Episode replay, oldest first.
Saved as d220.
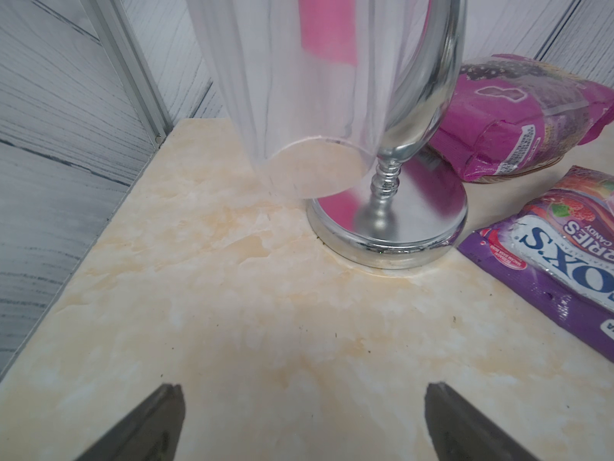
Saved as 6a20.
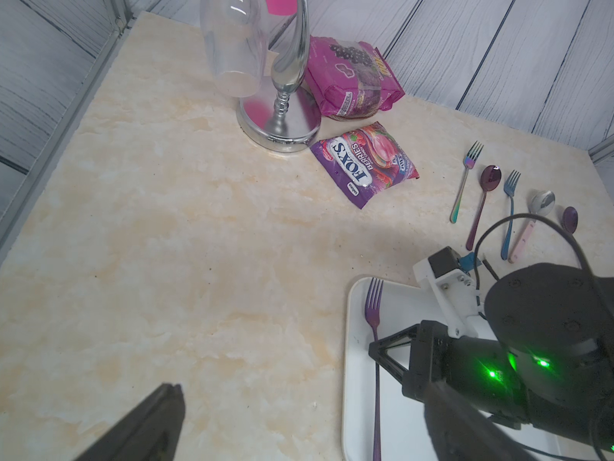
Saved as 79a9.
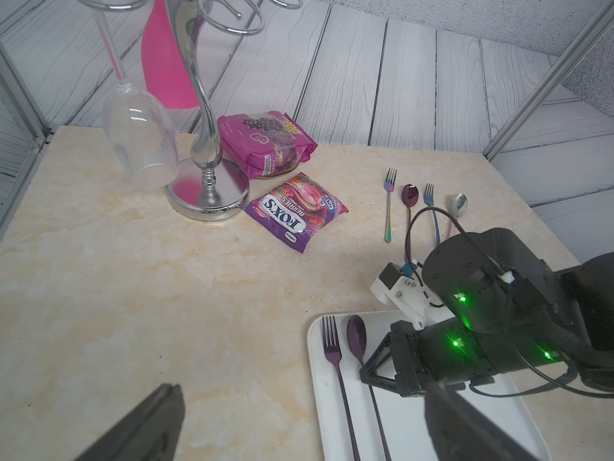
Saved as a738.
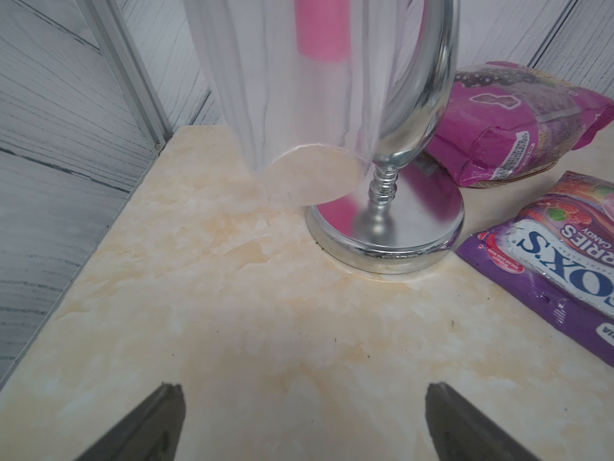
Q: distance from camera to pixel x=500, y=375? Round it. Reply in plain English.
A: 0.19m.
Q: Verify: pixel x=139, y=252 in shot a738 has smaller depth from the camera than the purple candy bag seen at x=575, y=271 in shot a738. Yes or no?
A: no
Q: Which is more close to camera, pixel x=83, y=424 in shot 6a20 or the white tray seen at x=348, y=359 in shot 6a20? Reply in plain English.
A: It's pixel x=83, y=424 in shot 6a20.
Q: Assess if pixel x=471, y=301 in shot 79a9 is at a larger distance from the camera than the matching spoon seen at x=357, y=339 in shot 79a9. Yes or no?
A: no
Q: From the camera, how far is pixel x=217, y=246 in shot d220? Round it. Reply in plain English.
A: Pixel x=217, y=246 in shot d220 sits about 0.22m away.
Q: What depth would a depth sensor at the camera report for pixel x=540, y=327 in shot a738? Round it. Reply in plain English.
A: 0.21m from the camera.
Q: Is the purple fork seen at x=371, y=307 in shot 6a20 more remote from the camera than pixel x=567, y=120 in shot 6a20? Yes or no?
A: no
